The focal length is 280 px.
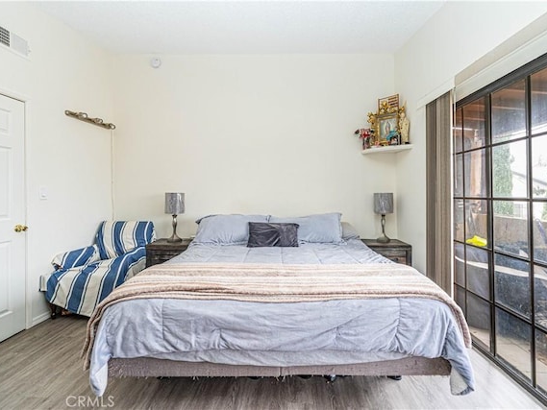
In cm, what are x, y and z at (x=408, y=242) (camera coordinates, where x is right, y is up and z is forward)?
(151, -42, 309)

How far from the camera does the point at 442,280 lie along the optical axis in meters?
2.34

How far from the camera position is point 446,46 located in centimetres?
234

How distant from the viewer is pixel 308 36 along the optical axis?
2997 mm

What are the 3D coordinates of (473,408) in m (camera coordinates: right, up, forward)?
(1.13, -1.15, 1.54)

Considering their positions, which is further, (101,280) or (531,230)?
(101,280)

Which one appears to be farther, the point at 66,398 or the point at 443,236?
the point at 443,236

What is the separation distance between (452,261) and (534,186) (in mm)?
811

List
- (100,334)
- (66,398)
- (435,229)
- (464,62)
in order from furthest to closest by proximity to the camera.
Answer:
(435,229) > (464,62) > (66,398) > (100,334)

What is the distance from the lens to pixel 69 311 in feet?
9.01

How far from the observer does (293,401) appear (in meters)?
1.60

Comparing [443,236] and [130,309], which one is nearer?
[130,309]

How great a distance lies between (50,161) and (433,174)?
143 inches

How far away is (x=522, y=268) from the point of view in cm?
177

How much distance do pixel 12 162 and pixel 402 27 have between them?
151 inches

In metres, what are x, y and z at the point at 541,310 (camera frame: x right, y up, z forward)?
(1.62, -0.64, 1.64)

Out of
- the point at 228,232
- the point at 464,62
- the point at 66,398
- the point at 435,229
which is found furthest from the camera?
the point at 228,232

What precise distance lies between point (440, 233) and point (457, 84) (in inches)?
49.9

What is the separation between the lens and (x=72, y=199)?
3.01 metres

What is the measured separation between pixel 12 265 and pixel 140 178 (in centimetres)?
153

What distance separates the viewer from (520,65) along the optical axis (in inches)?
69.4

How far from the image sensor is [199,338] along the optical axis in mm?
1388

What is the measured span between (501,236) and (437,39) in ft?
5.90
